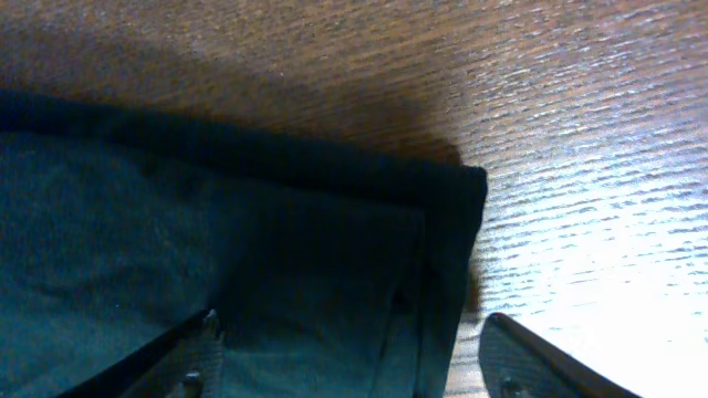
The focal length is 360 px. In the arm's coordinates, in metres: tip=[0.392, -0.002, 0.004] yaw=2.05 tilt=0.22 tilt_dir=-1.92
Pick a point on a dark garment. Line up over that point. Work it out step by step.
Dark garment: at (175, 215)
Spot straight below the gripper: (351, 322)
Gap right in the picture ~ -0.051 m
Gap up in the picture ~ 0.027 m
Picture right, in the arm's axes = (cos(yaw), sin(yaw)) = (cos(2.05), sin(2.05)) = (-0.461, 0.887)
Picture up, in the arm's axes = (-sin(yaw), cos(yaw)) = (-0.887, -0.461)
Move = gap right * picture right + gap up * picture up = -0.051 * (-0.461, 0.887) + 0.027 * (-0.887, -0.461) = (0.000, -0.058) m
New position = tip + move = (0.392, -0.002) + (0.000, -0.058) = (0.392, -0.060) m
Distance to move = sqrt(0.000**2 + (-0.058)**2) = 0.058 m
Already lined up (within 0.02 m)? 0.058 >= 0.02, so no
